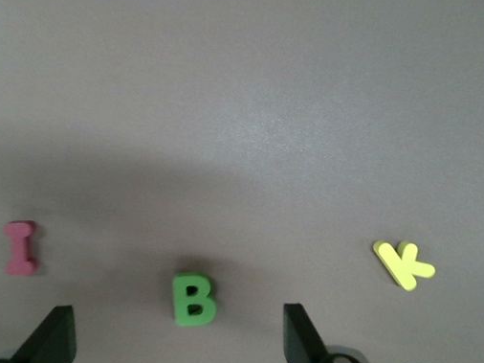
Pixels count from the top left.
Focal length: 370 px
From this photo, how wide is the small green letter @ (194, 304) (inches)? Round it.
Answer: I'd put it at 1 in.
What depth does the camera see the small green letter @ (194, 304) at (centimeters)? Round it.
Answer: I'd say 22 cm.
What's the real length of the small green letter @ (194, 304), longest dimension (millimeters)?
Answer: That's around 33 mm.
